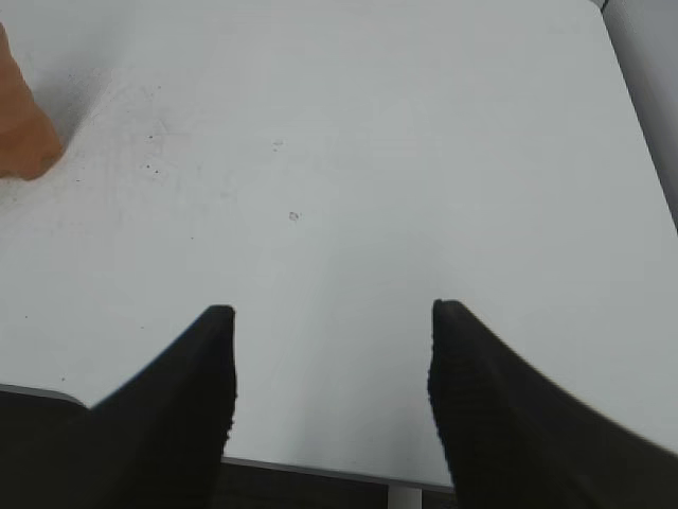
Work out whether the spot at x=321, y=355 or the spot at x=248, y=77 is the more distant one. -> I'd go with the spot at x=248, y=77.
Camera-to-spot at x=424, y=234 range? Measure in inches. -> Maybe 16.4 inches.
checking depth order, the spot at x=284, y=25 or the spot at x=144, y=252 nearer the camera? -> I'd say the spot at x=144, y=252.
Which of the spot at x=116, y=463 and the spot at x=430, y=282 is at the greater distance from the camera? -> the spot at x=430, y=282
Work out how far the spot at x=284, y=25 is from the spot at x=430, y=282. Measure in inches. -> About 13.8 inches, straight-line.
